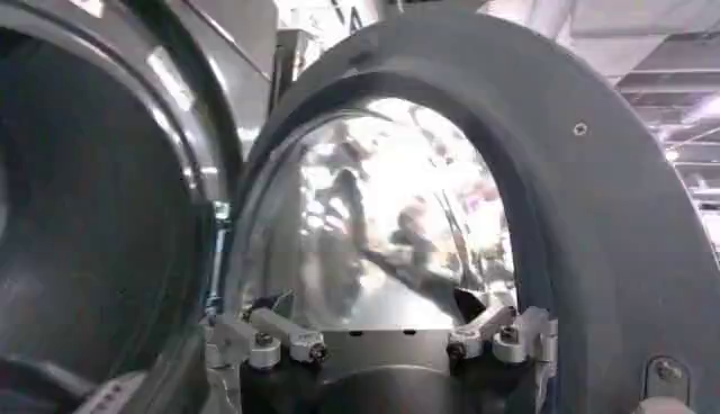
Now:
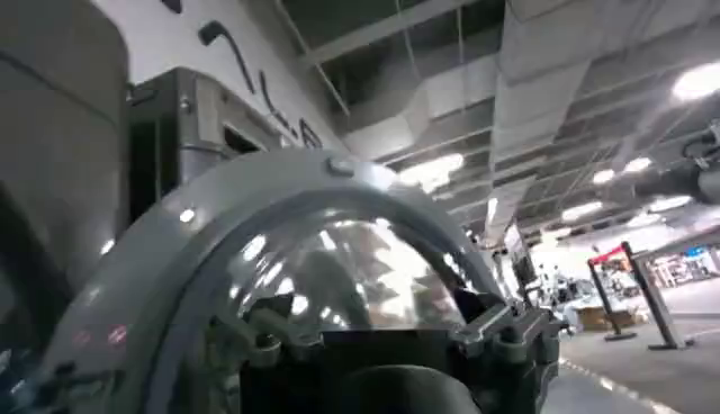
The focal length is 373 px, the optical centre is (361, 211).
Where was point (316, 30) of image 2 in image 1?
out of view
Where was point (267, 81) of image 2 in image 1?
out of view
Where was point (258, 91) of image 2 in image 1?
out of view
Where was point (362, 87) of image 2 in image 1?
out of view
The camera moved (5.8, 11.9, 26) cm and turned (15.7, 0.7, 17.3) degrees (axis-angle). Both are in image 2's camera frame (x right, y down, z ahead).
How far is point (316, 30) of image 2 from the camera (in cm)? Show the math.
In image 1: out of view, so can't triangulate
Estimated depth ≈ 439.5 cm
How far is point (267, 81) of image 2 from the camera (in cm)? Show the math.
In image 1: out of view, so can't triangulate
Estimated depth ≈ 336.0 cm
